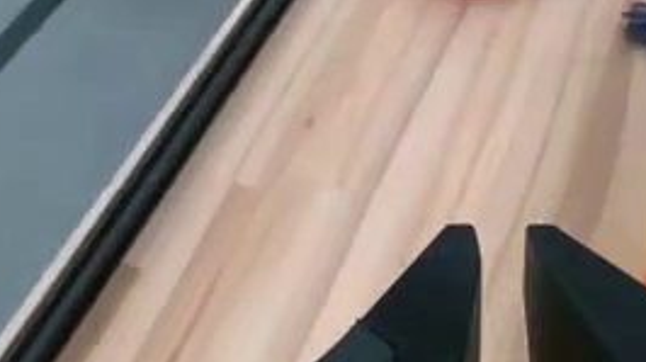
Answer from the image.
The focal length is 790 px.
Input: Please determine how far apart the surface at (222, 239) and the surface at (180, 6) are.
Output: Around 149.8 cm, point to point.
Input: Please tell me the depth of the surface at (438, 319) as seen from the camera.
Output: About 7.6 cm from the camera.
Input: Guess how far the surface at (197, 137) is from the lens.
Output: The camera is 56.8 cm from the surface at (197, 137).
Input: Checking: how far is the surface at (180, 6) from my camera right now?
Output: The depth is 192.3 cm.
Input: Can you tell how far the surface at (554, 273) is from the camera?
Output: I'd estimate 8.8 cm.
